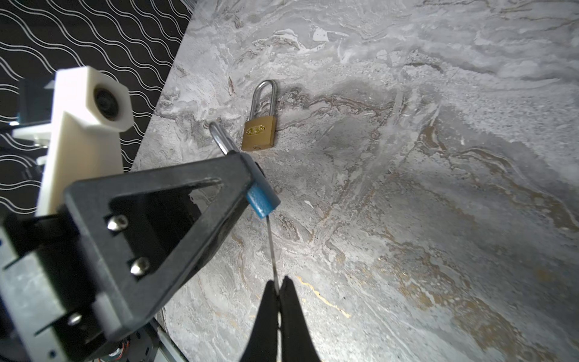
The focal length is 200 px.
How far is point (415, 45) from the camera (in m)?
0.23
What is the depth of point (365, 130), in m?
0.24
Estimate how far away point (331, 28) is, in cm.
30.7
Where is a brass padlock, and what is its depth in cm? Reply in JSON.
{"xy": [260, 127], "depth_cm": 30.7}
